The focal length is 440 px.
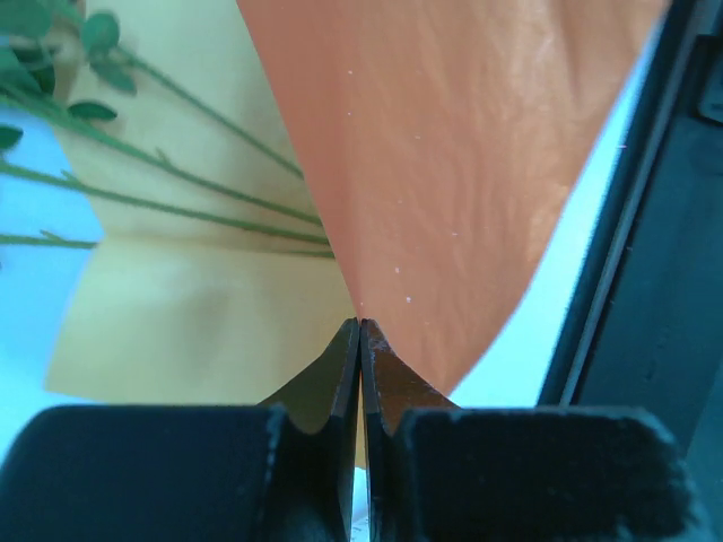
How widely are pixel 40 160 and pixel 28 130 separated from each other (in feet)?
0.07

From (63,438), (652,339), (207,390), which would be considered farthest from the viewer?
(652,339)

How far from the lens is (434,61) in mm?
314

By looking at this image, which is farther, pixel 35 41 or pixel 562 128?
pixel 562 128

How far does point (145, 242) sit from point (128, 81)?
112 millimetres

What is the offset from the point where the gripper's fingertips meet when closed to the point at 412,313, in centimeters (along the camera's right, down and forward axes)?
(3.9, 0.9, 17.8)

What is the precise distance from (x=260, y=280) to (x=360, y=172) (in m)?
0.11

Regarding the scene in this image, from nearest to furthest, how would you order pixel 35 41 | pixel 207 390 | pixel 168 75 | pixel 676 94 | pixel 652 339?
pixel 35 41
pixel 168 75
pixel 207 390
pixel 676 94
pixel 652 339

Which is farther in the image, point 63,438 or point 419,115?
point 419,115

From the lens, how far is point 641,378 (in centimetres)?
40.0

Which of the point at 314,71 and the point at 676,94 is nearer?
the point at 314,71

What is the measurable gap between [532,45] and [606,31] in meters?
0.07

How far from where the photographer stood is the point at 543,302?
379 mm

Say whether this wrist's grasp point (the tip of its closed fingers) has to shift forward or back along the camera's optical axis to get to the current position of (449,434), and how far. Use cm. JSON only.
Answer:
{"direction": "back", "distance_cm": 11.7}

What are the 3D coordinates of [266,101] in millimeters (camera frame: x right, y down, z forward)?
(-70, -129, 322)

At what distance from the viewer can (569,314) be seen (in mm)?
385

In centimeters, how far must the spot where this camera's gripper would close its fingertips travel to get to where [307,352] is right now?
21.3

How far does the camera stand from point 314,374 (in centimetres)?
9.5

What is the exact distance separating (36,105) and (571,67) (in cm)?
37.4

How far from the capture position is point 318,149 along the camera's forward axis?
31.7cm

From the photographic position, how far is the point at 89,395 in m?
0.32

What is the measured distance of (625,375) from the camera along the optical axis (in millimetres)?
398

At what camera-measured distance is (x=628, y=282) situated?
1.262ft

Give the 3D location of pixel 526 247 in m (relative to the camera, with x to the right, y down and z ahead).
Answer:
(0.130, -0.024, 0.349)

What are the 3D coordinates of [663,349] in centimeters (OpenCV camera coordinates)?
(27.4, 6.5, 39.8)

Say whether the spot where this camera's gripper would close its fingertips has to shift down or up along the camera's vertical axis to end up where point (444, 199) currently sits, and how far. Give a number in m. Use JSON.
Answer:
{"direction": "up", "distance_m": 0.075}
